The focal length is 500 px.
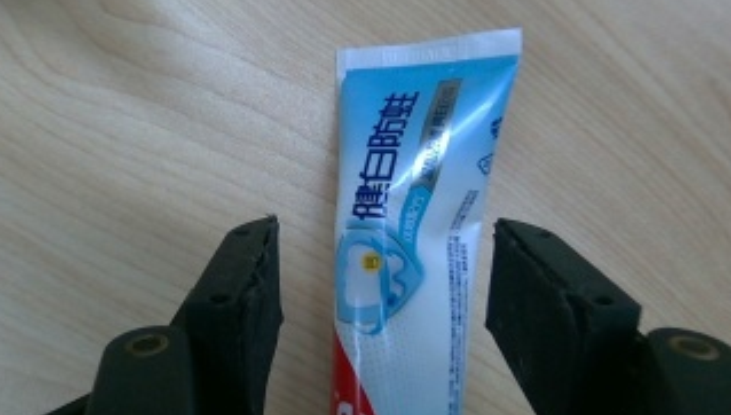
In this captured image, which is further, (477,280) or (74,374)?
(477,280)

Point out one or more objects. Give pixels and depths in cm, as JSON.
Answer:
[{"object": "toothpaste tube", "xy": [406, 283], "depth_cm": 14.0}]

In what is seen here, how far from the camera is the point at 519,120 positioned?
7.06 inches

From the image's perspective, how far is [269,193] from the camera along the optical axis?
0.528 ft

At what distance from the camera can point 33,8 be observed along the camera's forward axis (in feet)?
0.484

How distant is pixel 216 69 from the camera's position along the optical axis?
0.158m

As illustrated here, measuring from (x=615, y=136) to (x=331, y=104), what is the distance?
0.105m

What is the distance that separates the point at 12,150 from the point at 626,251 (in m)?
0.210

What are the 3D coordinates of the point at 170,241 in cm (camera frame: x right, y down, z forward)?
(-6.2, 1.1, 15.4)

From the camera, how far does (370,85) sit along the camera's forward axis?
0.515 ft

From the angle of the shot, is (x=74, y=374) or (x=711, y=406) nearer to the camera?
(x=711, y=406)

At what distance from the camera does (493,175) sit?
0.581ft

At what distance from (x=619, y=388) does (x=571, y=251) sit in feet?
0.082

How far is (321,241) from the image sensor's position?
16.4 cm

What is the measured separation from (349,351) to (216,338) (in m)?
0.069

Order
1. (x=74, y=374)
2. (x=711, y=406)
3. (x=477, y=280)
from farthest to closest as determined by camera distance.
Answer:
(x=477, y=280)
(x=74, y=374)
(x=711, y=406)

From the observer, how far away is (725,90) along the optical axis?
196 millimetres

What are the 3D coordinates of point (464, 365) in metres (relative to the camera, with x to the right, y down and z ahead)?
(0.029, 0.048, 0.150)
